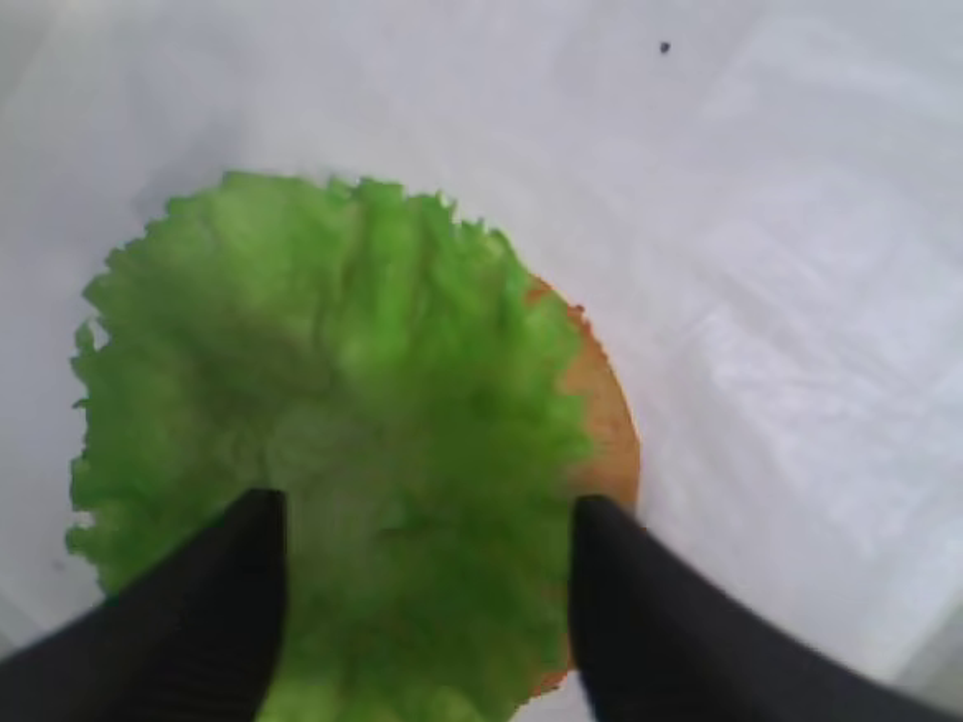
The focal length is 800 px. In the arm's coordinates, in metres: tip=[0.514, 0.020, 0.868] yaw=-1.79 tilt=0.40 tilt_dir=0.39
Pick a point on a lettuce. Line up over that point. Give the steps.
Lettuce: pixel (327, 493)
Spot straight below the gripper: (471, 497)
Offset right in the image: about -0.029 m
Offset up in the image: about 0.000 m
Image right, in the arm's axes = (cos(yaw), sin(yaw)) = (cos(-1.79), sin(-1.79)) = (-0.217, -0.976)
Image up, in the arm's axes = (-sin(yaw), cos(yaw)) = (0.976, -0.217)
Move = offset right * image right + offset up * image up = -0.029 * (-0.217, -0.976) + 0.000 * (0.976, -0.217) = (0.006, 0.028) m
Goal = tip + move = (0.514, 0.020) + (0.006, 0.028) = (0.520, 0.048) m
Length of the move = sqrt(0.006^2 + 0.028^2) = 0.029 m
Lined up before the move (within 0.02 m)? 0.029 >= 0.02, so no
